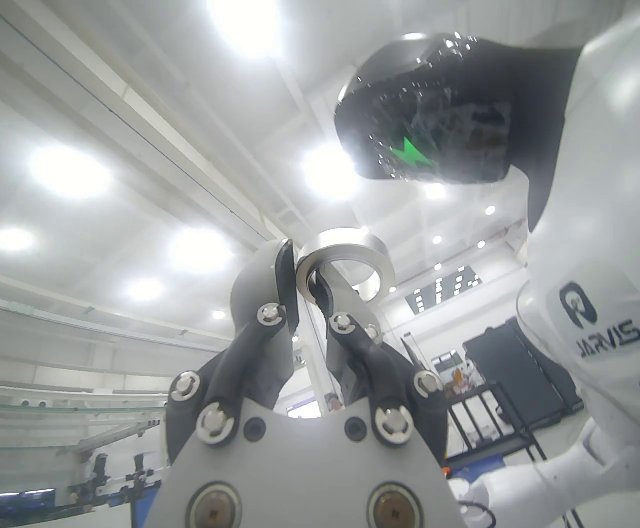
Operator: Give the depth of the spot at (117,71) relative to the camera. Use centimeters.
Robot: 323.7 cm.
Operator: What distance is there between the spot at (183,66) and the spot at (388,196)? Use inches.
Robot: 185.6 in.
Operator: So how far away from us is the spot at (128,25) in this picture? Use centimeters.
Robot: 288.3 cm.
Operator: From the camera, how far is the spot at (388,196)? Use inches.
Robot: 228.5 in.
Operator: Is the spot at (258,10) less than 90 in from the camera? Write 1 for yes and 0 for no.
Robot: 0
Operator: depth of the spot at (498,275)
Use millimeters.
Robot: 6654 mm.
